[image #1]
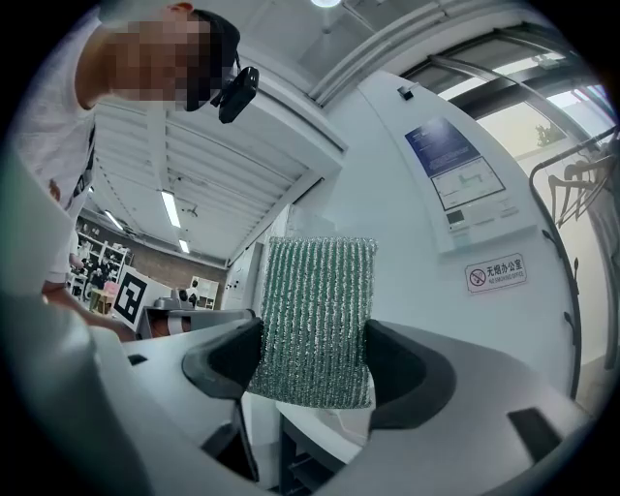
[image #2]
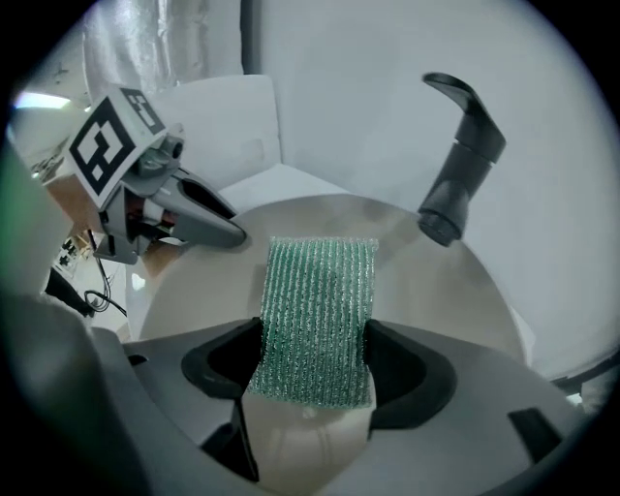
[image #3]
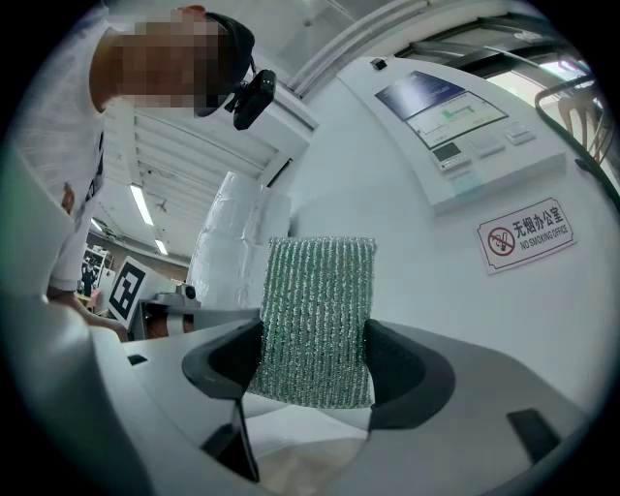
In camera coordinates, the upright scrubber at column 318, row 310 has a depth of 8.1 cm.
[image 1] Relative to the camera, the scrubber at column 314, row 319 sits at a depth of 8.0 cm.
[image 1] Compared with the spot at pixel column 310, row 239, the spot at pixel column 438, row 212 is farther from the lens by 42.3 cm.
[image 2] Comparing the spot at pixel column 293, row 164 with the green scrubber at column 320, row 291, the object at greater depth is the spot at pixel column 293, row 164.
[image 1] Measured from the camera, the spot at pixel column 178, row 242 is 333.0 cm away.
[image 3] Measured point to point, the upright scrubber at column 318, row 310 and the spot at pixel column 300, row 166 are 121.7 cm apart.
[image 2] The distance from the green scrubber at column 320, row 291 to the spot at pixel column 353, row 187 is 25.5 cm.
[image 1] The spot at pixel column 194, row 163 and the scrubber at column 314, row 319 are 241.4 cm apart.
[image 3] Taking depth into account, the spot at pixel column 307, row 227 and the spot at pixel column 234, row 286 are 42.8 cm apart.
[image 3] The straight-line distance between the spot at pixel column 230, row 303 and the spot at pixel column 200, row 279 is 12.9 cm.
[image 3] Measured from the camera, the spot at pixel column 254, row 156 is 147.2 cm away.
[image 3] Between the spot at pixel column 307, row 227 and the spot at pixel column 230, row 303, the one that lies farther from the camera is the spot at pixel column 307, row 227.
